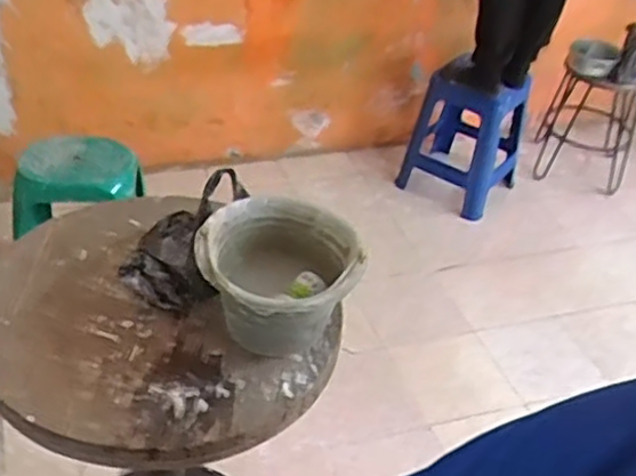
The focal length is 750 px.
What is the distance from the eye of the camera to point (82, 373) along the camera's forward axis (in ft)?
3.583

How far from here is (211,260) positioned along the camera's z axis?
43.74 inches

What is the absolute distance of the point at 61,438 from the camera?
1016mm

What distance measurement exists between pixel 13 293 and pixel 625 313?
212.7cm

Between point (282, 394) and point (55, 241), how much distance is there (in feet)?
1.727

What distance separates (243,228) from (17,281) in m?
0.391

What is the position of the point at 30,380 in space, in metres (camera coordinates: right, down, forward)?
(-0.417, 0.207, 1.063)

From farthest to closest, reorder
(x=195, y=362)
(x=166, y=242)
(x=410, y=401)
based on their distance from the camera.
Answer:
(x=410, y=401) > (x=166, y=242) > (x=195, y=362)

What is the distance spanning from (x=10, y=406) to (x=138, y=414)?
183 millimetres

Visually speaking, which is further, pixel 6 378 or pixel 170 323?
pixel 170 323

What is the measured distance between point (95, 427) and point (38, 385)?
115mm

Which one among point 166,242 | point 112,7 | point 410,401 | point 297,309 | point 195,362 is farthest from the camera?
point 112,7

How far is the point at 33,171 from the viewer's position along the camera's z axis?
81.77 inches

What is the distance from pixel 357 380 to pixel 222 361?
110.1 centimetres

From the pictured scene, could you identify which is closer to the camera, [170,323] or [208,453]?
[208,453]

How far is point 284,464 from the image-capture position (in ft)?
6.350

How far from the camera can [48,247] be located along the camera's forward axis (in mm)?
1313

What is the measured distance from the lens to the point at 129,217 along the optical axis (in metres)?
1.436

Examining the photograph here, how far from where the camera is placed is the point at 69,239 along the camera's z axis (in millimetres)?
1352

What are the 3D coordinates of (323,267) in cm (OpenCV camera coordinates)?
(0.9, 4.8, 121.4)

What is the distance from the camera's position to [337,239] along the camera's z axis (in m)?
1.209

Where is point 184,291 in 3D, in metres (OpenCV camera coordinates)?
(-0.221, 0.089, 1.232)
